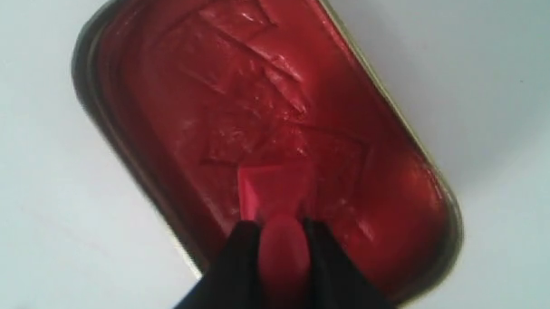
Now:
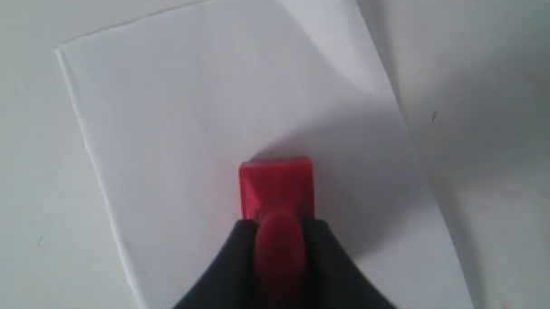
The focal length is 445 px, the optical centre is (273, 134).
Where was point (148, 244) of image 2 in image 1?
out of view
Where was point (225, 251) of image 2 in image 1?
on the gripper
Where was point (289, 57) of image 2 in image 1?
out of view
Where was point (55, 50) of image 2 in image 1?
out of view
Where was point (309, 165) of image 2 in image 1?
moved
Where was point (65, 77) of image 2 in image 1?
out of view
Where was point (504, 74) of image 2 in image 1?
out of view
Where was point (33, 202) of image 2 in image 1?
out of view
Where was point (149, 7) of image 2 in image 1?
out of view
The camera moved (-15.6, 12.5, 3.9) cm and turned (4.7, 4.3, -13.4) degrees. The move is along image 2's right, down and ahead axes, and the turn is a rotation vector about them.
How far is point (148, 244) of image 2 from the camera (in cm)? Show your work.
In image 1: out of view, so can't triangulate
Depth ≈ 14.5 cm
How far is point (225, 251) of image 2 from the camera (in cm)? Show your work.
In image 1: it moves with the camera, so can't triangulate
Depth ≈ 9.8 cm
